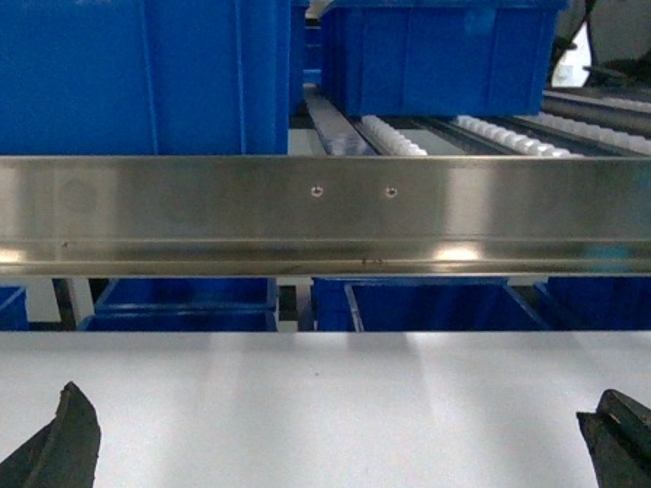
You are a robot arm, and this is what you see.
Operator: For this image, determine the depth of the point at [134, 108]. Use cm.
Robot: ~43.9 centimetres
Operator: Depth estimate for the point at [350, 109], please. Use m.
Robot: ~0.973 metres
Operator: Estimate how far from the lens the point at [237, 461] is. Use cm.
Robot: ~41.4 centimetres
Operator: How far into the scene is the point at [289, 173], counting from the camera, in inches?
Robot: ~17.7 inches
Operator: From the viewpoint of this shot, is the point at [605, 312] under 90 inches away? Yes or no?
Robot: yes
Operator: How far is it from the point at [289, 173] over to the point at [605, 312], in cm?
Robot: ~77.1 centimetres
